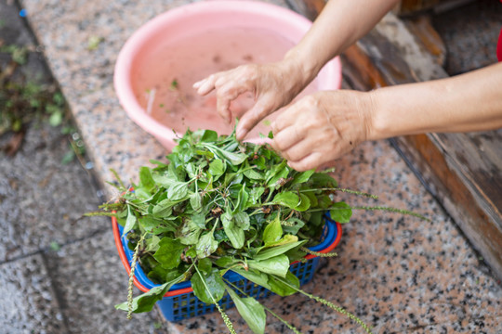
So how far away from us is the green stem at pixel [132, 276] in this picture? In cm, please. About 99.3 centimetres from the camera.
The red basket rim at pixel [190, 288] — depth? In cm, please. It's 104.5 centimetres away.
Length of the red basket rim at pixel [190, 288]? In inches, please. About 11.5 inches.
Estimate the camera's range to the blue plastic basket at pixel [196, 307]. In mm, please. The blue plastic basket at pixel [196, 307] sits about 1134 millimetres away.
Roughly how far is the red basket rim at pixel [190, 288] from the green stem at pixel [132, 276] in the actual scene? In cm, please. About 9.0 centimetres apart.
